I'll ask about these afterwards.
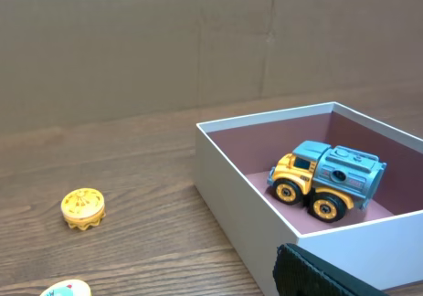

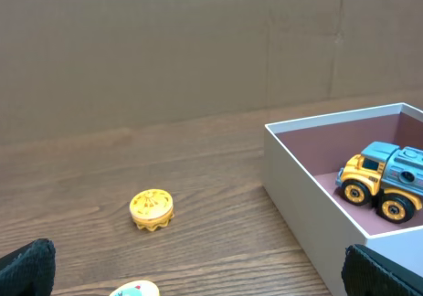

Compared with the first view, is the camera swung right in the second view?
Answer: no
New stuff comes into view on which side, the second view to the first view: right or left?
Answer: right
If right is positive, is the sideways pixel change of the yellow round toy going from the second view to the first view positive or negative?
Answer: negative
